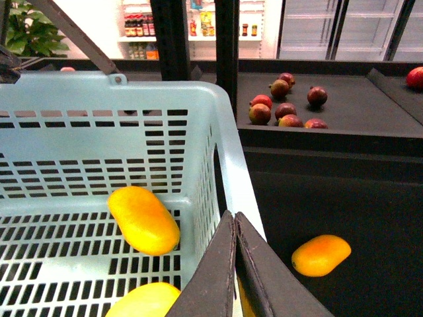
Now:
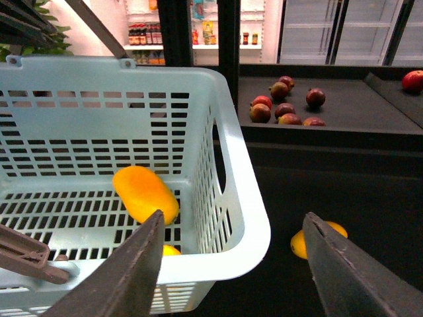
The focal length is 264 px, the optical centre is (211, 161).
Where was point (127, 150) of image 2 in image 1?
[122, 169]
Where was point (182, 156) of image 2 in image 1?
[181, 175]
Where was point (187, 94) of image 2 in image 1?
[185, 111]
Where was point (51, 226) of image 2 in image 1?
[41, 255]
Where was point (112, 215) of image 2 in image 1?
[106, 241]
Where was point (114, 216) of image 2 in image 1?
[108, 242]
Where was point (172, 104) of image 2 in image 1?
[169, 122]
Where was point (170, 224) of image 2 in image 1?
[170, 251]
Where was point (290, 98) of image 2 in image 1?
[291, 96]
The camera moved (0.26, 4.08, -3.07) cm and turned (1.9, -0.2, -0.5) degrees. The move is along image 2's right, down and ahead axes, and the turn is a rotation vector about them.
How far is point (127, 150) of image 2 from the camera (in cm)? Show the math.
Match in image 1: (122, 169)
Lens distortion: small
With the camera's turn undone = (122, 169) rotated by (-1.9, 0.2, 0.5) degrees = (123, 177)
Parallax in y = 177 - 150 = 27 px
Pixels from centre = 177 - 161 = 16 px
Depth = (focal length * move down - pixels from centre * move ahead) / parallax = (264 * 4.08 - 16 * (-3.07)) / 27 = (1077.12 - (-49.12)) / 27 = 1126.24 / 27 = 41.7 cm
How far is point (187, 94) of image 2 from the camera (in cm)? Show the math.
Match in image 1: (185, 111)
Lens distortion: small
With the camera's turn undone = (185, 111) rotated by (-1.9, 0.2, 0.5) degrees = (186, 120)
Parallax in y = 120 - 94 = 26 px
Pixels from centre = 120 - 161 = -41 px
Depth = (focal length * move down - pixels from centre * move ahead) / parallax = (264 * 4.08 - (-41) * (-3.07)) / 26 = (1077.12 - 125.87) / 26 = 951.25 / 26 = 36.6 cm
